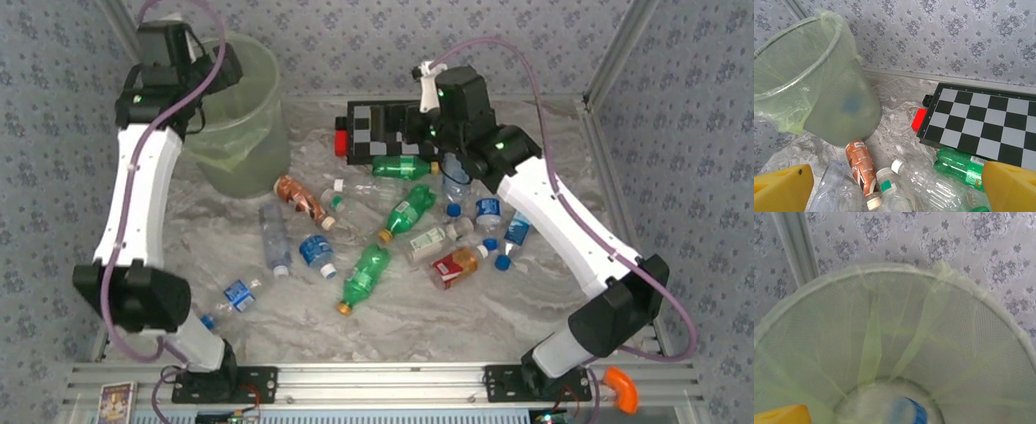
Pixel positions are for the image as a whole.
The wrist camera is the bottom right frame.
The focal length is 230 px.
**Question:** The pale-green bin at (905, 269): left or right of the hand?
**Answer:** Easy: left.

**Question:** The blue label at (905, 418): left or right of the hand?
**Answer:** Easy: left.

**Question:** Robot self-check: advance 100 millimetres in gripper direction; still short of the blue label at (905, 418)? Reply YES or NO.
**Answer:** YES

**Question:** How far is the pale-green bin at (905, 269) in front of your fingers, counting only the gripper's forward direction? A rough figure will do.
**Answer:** Roughly 20 centimetres.

